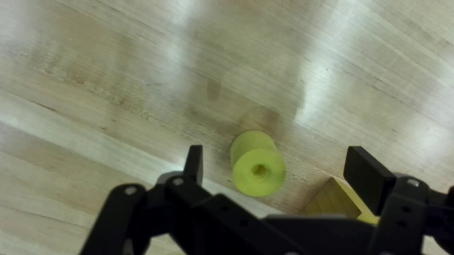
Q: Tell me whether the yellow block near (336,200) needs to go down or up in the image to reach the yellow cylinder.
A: up
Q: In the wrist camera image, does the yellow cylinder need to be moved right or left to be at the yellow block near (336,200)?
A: right
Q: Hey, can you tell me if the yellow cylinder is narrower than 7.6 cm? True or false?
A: true
